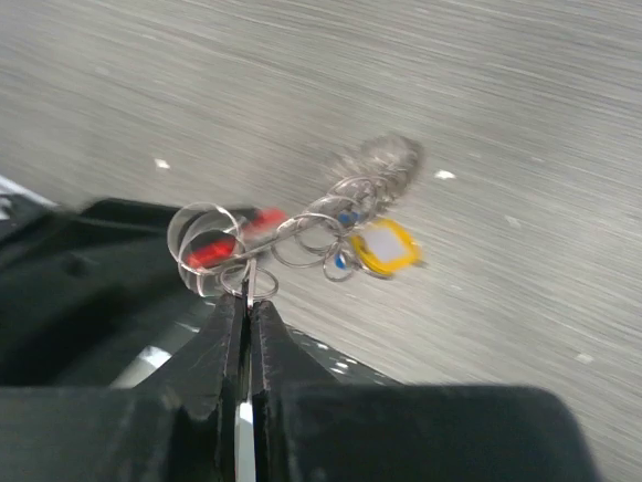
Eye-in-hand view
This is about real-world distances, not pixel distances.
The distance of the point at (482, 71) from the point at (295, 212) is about 19.3 cm.
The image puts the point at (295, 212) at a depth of 45.6 cm.
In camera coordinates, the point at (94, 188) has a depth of 52.0 cm.
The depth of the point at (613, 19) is 36.6 cm.
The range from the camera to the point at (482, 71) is 39.4 cm.
